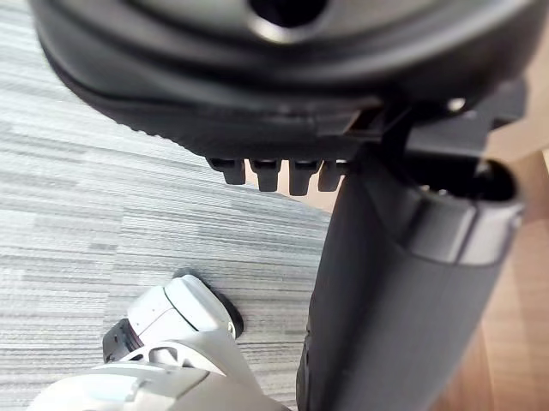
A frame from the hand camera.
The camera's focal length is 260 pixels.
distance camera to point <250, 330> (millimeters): 591
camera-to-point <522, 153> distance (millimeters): 364
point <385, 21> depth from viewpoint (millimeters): 35
